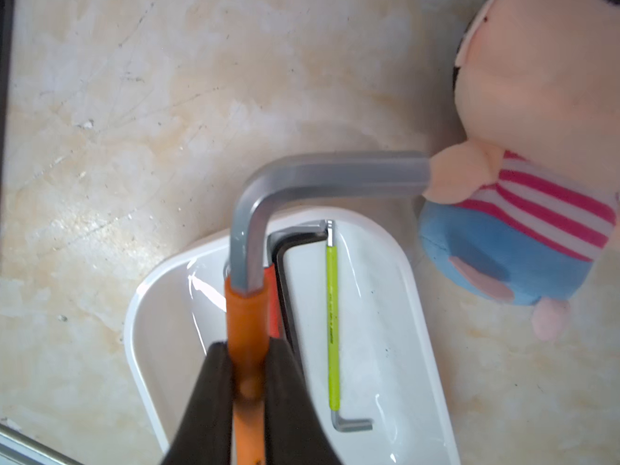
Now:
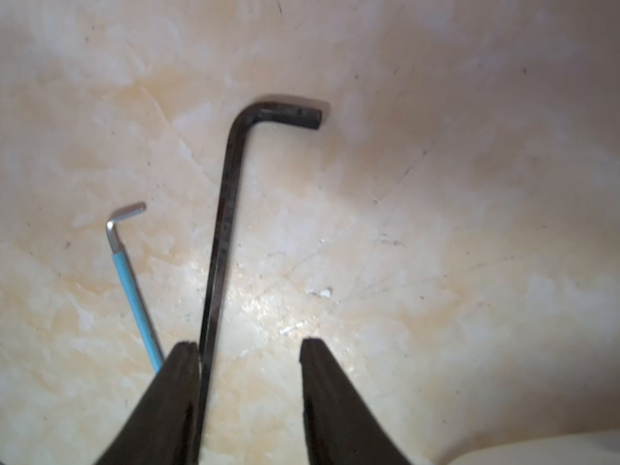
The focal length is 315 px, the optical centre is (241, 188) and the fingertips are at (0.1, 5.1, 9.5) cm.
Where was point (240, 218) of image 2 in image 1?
[14, 61]
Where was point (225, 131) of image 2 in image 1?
out of view
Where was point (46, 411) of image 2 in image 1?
out of view
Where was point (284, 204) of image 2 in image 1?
[49, 48]
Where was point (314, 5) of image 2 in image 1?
out of view
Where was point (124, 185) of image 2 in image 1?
out of view
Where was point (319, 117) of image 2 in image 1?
out of view
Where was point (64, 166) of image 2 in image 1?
out of view
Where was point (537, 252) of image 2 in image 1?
[233, 83]
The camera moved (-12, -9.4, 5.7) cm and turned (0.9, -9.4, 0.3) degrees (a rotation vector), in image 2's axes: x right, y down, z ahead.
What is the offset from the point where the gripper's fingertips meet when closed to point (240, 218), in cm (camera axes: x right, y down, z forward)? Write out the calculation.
In image 1: (14, 61)
Lens distortion: small
Without the rotation = (14, 61) rotated by (-0.9, 9.4, -0.3) degrees = (85, 79)
Parallax in x = 85 - 240 = -155 px
Pixels from centre = 85 - 241 = -156 px
Depth = (focal length * move right - pixels from centre * move ahead) / parallax = (315 * (-12) - (-156) * 5.7) / (-155) = (-3780 - (-889.2)) / (-155) = -2890.8 / (-155) = 18.7 cm
Right of the camera: about 0.0 cm
Down from the camera: about 1.6 cm
Offset = (right, down, depth) - fingertips = (0.0, 1.6, 18.7) - (0.1, 5.1, 9.5) = (-0.1, -3.5, 9.2) cm
Between the fingers? no
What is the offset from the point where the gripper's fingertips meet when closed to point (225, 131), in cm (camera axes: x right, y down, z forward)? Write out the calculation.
In image 1: out of view, so can't triangulate
Depth by eye: about 18.1 cm
Right of the camera: about -0.9 cm
Down from the camera: about -3.1 cm
Offset = (right, down, depth) - fingertips = (-0.9, -3.1, 18.1) - (0.1, 5.1, 9.5) = (-1.0, -8.2, 8.6) cm
Between the fingers? no
